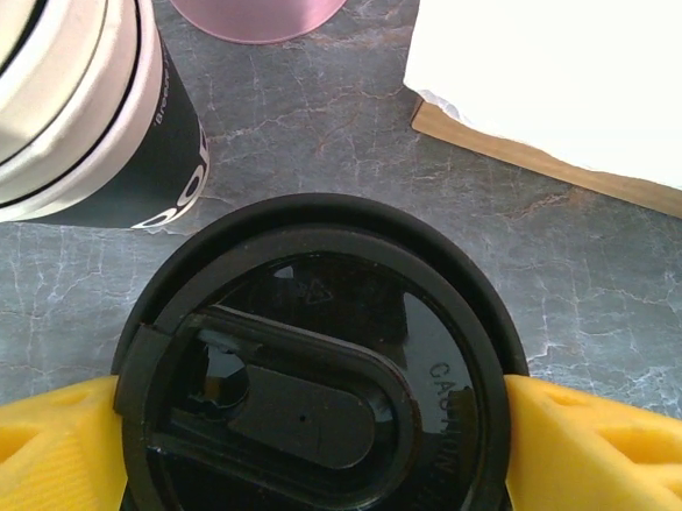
* **required gripper move to reach the black coffee lid at pixel (x=321, y=348):** Right by 1 mm, up by 17 mm and back by 4 mm
